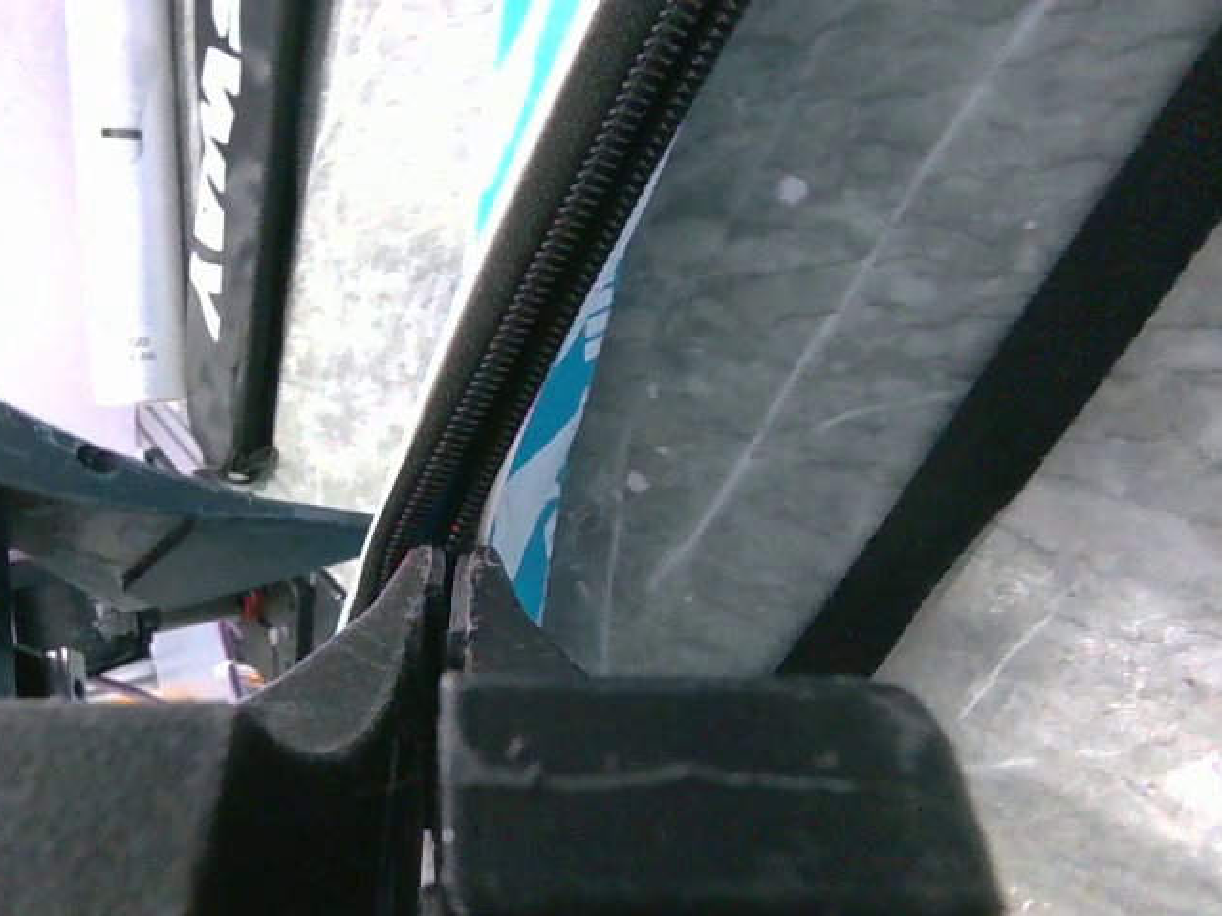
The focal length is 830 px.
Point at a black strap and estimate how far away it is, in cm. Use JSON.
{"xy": [1219, 132], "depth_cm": 13.6}
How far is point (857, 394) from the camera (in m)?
0.193
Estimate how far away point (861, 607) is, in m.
0.198
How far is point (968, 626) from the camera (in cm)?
17.8
